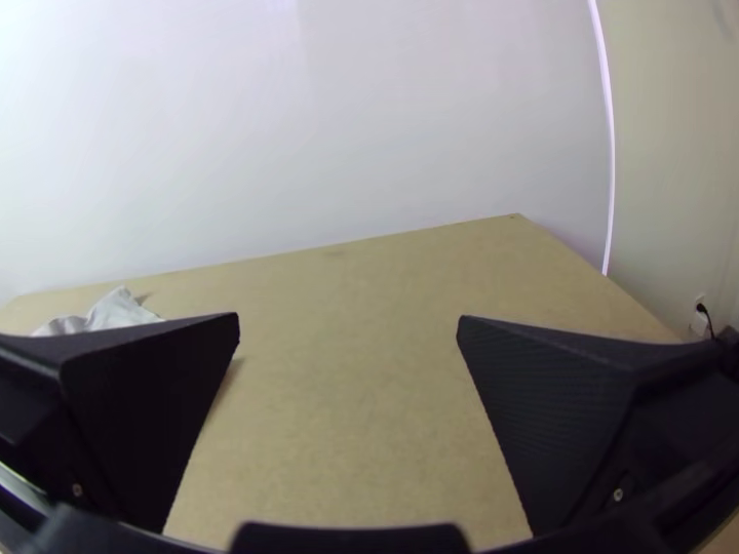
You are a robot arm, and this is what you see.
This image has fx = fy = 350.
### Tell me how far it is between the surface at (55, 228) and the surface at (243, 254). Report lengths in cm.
46.4 centimetres.

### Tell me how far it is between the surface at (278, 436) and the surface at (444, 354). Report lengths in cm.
15.1 centimetres.

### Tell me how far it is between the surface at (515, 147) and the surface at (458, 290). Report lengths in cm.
33.5 centimetres.

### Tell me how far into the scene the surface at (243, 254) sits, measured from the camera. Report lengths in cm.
59.6 centimetres.

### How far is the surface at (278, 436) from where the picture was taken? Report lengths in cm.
23.7 centimetres.

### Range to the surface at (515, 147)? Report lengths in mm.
550 millimetres.

